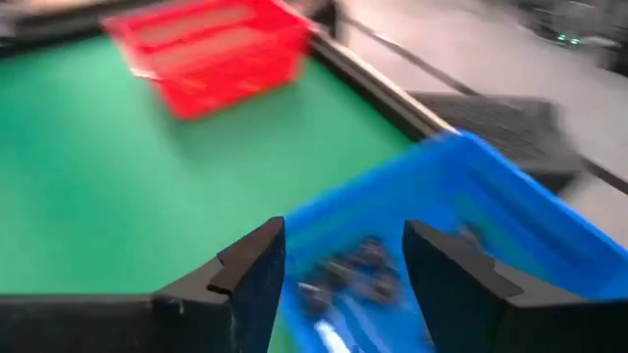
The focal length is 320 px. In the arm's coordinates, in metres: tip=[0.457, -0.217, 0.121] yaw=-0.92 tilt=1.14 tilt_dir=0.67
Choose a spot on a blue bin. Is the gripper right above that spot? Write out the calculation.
Blue bin: pixel (449, 185)
Where the gripper would land: (339, 335)
Offset right in the picture ≈ 0.081 m
Offset up in the picture ≈ 0.088 m
Picture right, in the arm's axes = (cos(yaw), sin(yaw)) = (cos(-0.92), sin(-0.92)) = (0.606, -0.796)
Picture up, in the arm's axes = (-sin(yaw), cos(yaw)) = (0.796, 0.606)
Move = offset right × picture right + offset up × picture up = 0.081 × (0.606, -0.796) + 0.088 × (0.796, 0.606) = (0.119, -0.011) m
Target = tip + move = (0.457, -0.217) + (0.119, -0.011) = (0.576, -0.228) m
Distance to move = √(0.119² + (-0.011)²) = 0.120 m
Lined up (within 0.02 m)? 0.120 ≥ 0.02, so no
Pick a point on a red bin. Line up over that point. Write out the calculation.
Red bin: pixel (192, 49)
Where the gripper would land: (339, 335)
Offset right in the picture ≈ -0.146 m
Offset up in the picture ≈ 0.272 m
Picture right, in the arm's axes = (cos(yaw), sin(yaw)) = (cos(-0.92), sin(-0.92)) = (0.606, -0.796)
Picture up, in the arm's axes = (-sin(yaw), cos(yaw)) = (0.796, 0.606)
Move = offset right × picture right + offset up × picture up = -0.146 × (0.606, -0.796) + 0.272 × (0.796, 0.606) = (0.128, 0.281) m
Target = tip + move = (0.457, -0.217) + (0.128, 0.281) = (0.585, 0.064) m
Distance to move = √(0.128² + 0.281²) = 0.309 m
Lined up to begin with (within 0.02 m)? 0.309 ≥ 0.02, so no
